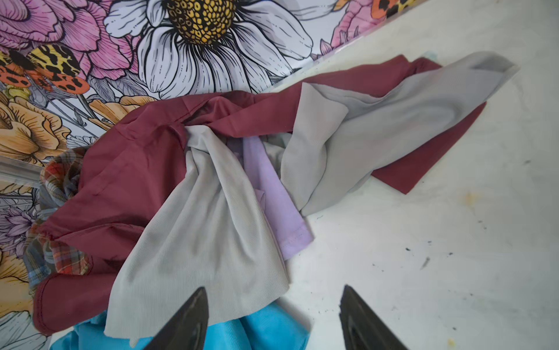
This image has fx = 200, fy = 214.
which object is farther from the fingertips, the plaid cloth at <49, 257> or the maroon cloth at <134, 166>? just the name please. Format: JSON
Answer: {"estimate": "plaid cloth"}
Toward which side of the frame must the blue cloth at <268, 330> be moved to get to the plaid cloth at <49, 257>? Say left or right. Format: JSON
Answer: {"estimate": "left"}
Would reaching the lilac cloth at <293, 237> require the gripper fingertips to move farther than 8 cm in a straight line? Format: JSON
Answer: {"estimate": true}
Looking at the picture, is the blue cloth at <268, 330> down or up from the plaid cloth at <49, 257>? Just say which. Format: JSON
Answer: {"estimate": "down"}
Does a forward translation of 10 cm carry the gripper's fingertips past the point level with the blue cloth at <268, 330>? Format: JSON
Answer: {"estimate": true}
